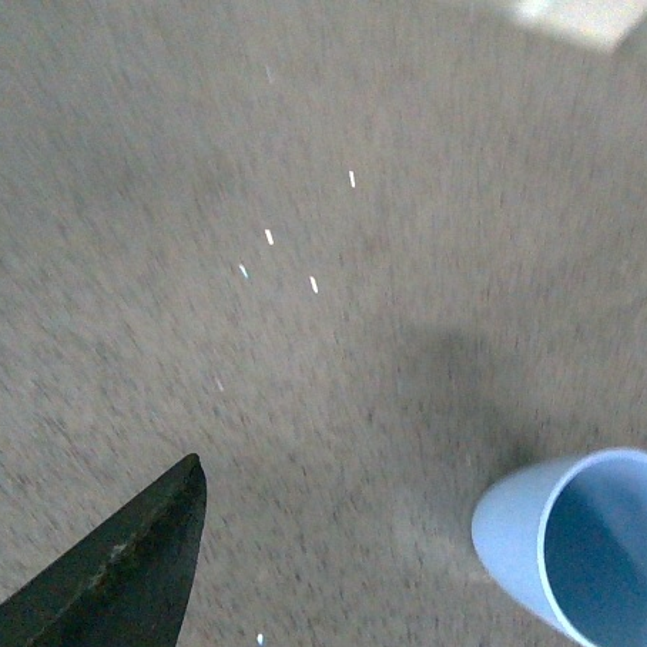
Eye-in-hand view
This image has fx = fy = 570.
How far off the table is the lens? 29.8 centimetres
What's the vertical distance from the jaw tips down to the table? 20.0 centimetres
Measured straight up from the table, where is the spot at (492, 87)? 0.0 centimetres
